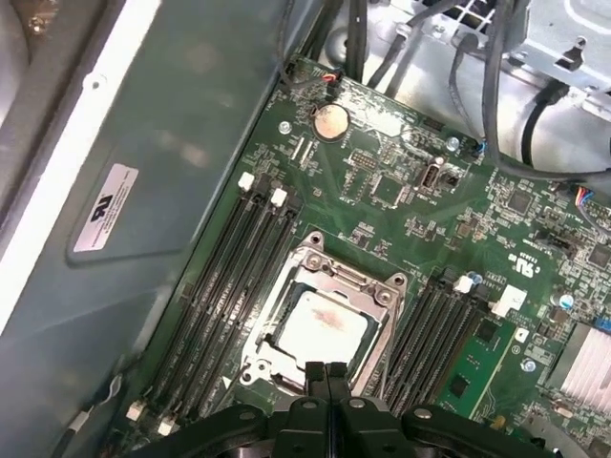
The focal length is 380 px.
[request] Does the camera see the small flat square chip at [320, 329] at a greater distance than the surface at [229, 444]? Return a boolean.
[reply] True
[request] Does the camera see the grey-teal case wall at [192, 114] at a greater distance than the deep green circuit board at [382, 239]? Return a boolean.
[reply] False
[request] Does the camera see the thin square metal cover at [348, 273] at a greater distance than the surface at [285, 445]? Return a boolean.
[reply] True
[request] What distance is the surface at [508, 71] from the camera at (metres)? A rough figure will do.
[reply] Approximately 0.24 metres.
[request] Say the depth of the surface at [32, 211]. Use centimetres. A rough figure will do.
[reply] Approximately 8 centimetres.
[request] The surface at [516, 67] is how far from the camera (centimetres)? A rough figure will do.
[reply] Approximately 24 centimetres.
